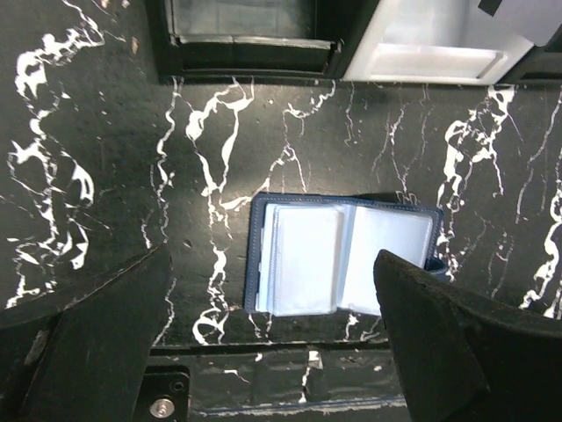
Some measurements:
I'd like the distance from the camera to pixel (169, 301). It's roughly 28.1 cm from the lens.
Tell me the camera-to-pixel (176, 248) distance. Approximately 27.0 cm.
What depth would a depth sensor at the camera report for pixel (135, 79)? Somewhere near 23.1 cm.
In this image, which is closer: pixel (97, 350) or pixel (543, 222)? Pixel (97, 350) is the nearer one.
